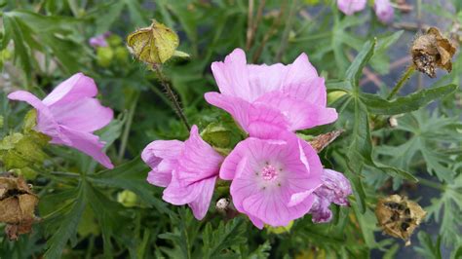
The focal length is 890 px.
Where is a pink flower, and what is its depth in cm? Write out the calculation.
Location: (270, 94)
Edge pixels: (216, 83), (334, 109)
Size in the image = √((334 − 216)² + (109 − 83)²) = 121 px
Real size ≈ 4.6 cm
Depth = focal length × real size ÷ size in the image = 890 × 4.6 ÷ 121 = 33.8 cm
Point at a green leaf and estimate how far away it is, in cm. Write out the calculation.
Location: (405, 100)
Edge pixels: (367, 107), (456, 89)
Size in the image = √((456 − 367)² + (107 − 89)²) = 91 px
Real size ≈ 3.8 cm
Depth = focal length × real size ÷ size in the image = 890 × 3.8 ÷ 91 = 37.2 cm
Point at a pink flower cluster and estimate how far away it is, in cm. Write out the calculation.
Location: (263, 154)
Edge pixels: (164, 197), (333, 109)
Size in the image = √((333 − 164)² + (197 − 109)²) = 191 px
Real size ≈ 7.2 cm
Depth = focal length × real size ÷ size in the image = 890 × 7.2 ÷ 191 = 33.5 cm
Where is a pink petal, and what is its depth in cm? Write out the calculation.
Location: (250, 115)
Edge pixels: (205, 94), (286, 129)
Size in the image = √((286 − 205)² + (129 − 94)²) = 88 px
Real size ≈ 3.3 cm
Depth = focal length × real size ÷ size in the image = 890 × 3.3 ÷ 88 = 33.4 cm
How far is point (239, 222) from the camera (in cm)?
39.4
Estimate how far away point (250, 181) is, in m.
0.345
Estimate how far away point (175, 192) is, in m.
0.334
